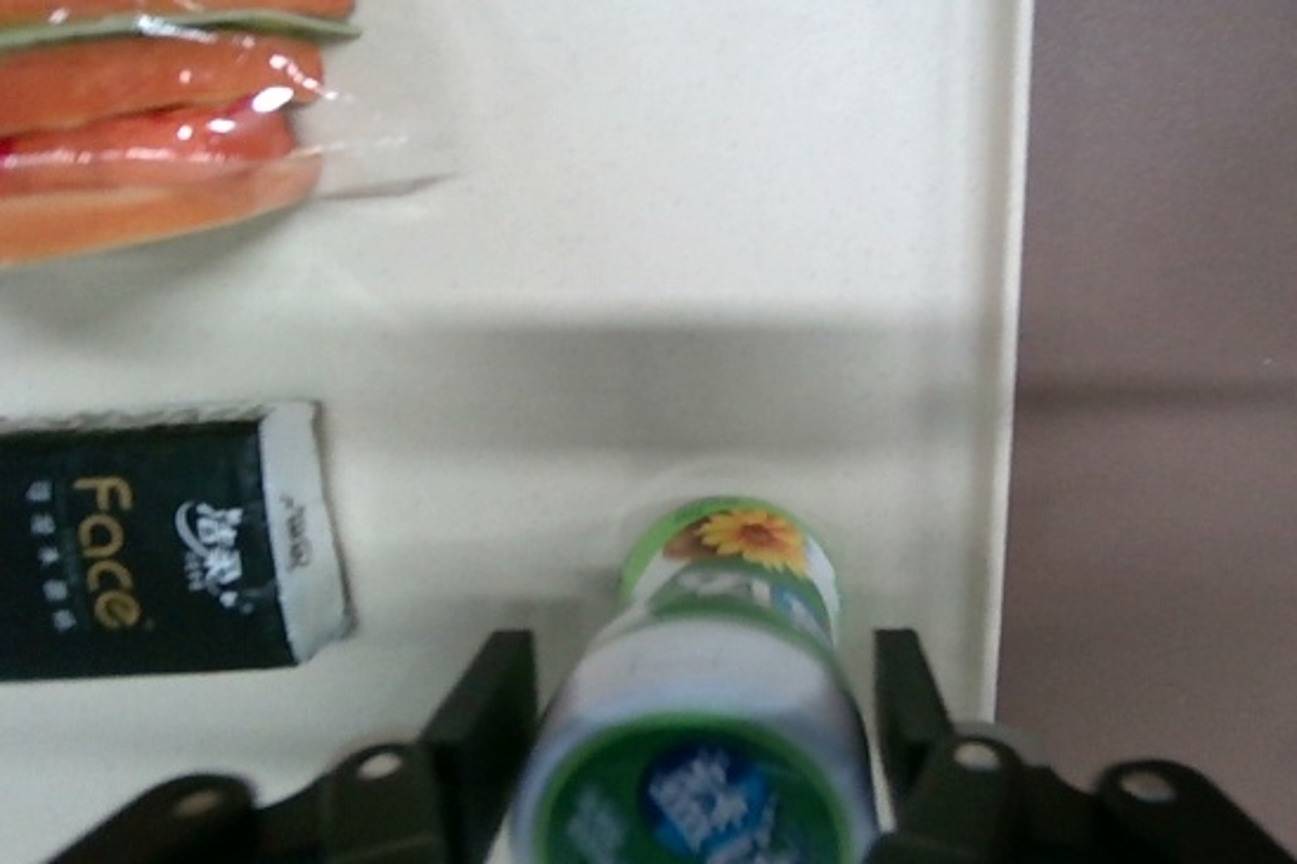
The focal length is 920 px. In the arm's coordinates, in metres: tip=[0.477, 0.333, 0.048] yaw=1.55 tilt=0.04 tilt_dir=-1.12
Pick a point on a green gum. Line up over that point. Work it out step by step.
Green gum: at (711, 725)
Going straight down, the gripper lands at: (710, 662)
Offset right in the picture ≈ 0.004 m
Offset up in the picture ≈ 0.006 m, ignoring height (the point only appears below the landing spot because of the viewpoint)
Picture right, in the arm's axes = (cos(yaw), sin(yaw)) = (cos(1.55), sin(1.55)) = (0.021, 1.000)
Picture up, in the arm's axes = (-sin(yaw), cos(yaw)) = (-1.000, 0.021)
Move = offset right × picture right + offset up × picture up = 0.004 × (0.021, 1.000) + 0.006 × (-1.000, 0.021) = (-0.006, 0.004) m
Goal = tip + move = (0.477, 0.333) + (-0.006, 0.004) = (0.471, 0.337) m
Distance to move = √((-0.006)² + 0.004²) = 0.007 m
Lined up before the move (within 0.02 m)? 0.007 < 0.02, so yes
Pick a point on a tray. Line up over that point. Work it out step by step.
Tray: at (711, 136)
Going straight down, the gripper lands at: (710, 662)
Offset right in the picture ≈ -0.003 m
Offset up in the picture ≈ 0.092 m
Picture right, in the arm's axes = (cos(yaw), sin(yaw)) = (cos(1.55), sin(1.55)) = (0.021, 1.000)
Picture up, in the arm's axes = (-sin(yaw), cos(yaw)) = (-1.000, 0.021)
Move = offset right × picture right + offset up × picture up = -0.003 × (0.021, 1.000) + 0.092 × (-1.000, 0.021) = (-0.092, -0.001) m
Goal = tip + move = (0.477, 0.333) + (-0.092, -0.001) = (0.385, 0.332) m
Distance to move = √((-0.092)² + (-0.001)²) = 0.092 m
Lined up before the move (within 0.02 m)? 0.092 ≥ 0.02, so no
